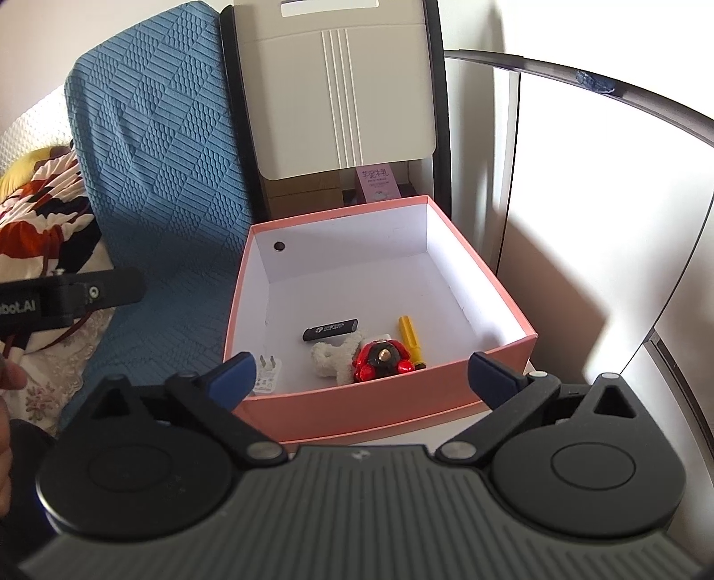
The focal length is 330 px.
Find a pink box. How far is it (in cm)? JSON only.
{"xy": [379, 404], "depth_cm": 28.5}
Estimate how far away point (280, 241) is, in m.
0.55
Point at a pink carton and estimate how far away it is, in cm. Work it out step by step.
Pixel: (378, 184)
Edges: (355, 186), (395, 181)
Size in the image = √((395 - 355)² + (186 - 181)²) = 40 px
Physical size ≈ 18.3 cm
Distance from the camera = focal length · physical size / size in the image = 330 · 18.3 / 40 = 151.0 cm
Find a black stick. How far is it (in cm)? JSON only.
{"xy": [331, 329], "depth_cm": 44.3}
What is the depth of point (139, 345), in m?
0.48
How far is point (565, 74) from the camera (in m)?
0.32
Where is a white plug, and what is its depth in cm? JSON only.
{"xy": [266, 377], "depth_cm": 35.6}
